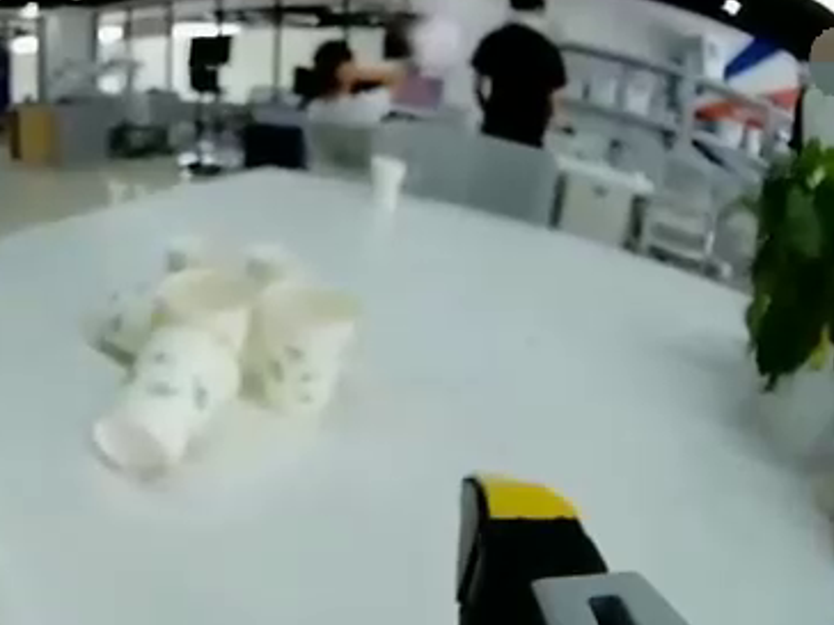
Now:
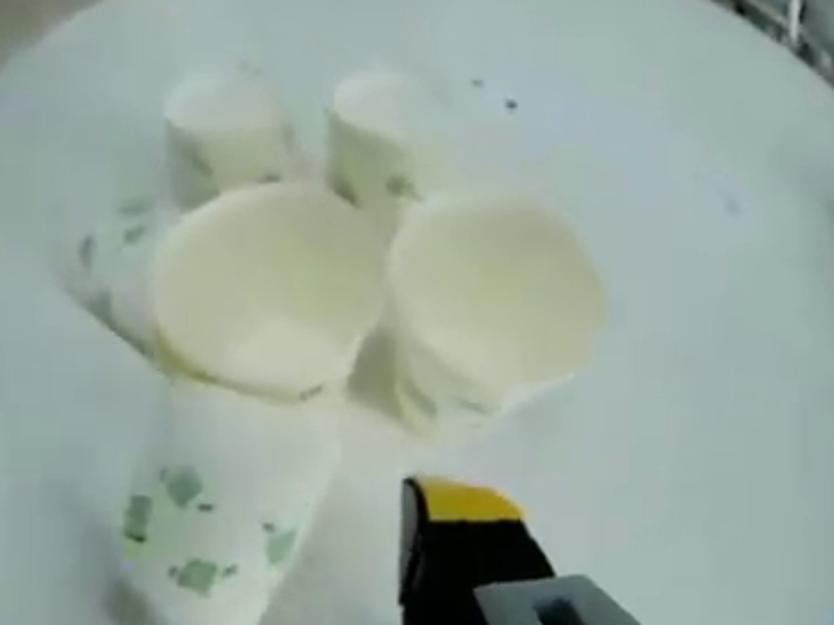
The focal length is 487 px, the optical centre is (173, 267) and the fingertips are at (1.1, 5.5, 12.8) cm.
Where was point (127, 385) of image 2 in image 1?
[110, 380]
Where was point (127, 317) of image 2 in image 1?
[129, 327]
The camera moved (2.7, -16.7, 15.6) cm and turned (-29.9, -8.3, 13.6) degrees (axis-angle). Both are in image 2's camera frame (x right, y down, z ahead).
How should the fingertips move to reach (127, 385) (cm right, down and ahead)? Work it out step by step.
Same point in image 1: (110, 380)
Lens distortion: small
With the camera's turn undone = (110, 380) rotated by (29.9, 8.3, -13.6) degrees = (179, 125)
Shift in y = 125 - 385 = -260 px
Pixels from centre = 125 - 267 = -142 px
Depth = (focal length × move down - pixels from centre × move ahead) / shift = (487 × (-16.7) - (-142) × 15.6) / (-260) = (-8132.9 - (-2215.2)) / (-260) = -5917.7 / (-260) = 22.8 cm
Right of the camera ≈ -2.2 cm
Down from the camera ≈ 5.7 cm
Offset = (right, down, depth) - fingertips = (-2.2, 5.7, 22.8) - (1.1, 5.5, 12.8) = (-3.3, 0.2, 10.0) cm
Would the fingertips close on that exact spot? no
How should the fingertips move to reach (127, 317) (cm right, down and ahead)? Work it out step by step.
Same point in image 1: (129, 327)
Lens distortion: small
With the camera's turn undone = (129, 327) rotated by (29.9, 8.3, -13.6) degrees = (184, 65)
Shift in y = 65 - 317 = -252 px
Pixels from centre = 65 - 267 = -202 px
Depth = (focal length × move down - pixels from centre × move ahead) / shift = (487 × (-16.7) - (-202) × 15.6) / (-252) = (-8132.9 - (-3151.2)) / (-252) = -4981.7 / (-252) = 19.8 cm
Right of the camera = (x - centre x) × depth / focal length = (127 - 173) × 19.8 / 487 = -1.9 cm
Down from the camera = (y - centre y) × depth / focal length = (317 - 267) × 19.8 / 487 = 2.0 cm
Offset = (right, down, depth) - fingertips = (-1.9, 2.0, 19.8) - (1.1, 5.5, 12.8) = (-3.0, -3.5, 7.0) cm
Would the fingertips close on that exact spot? no
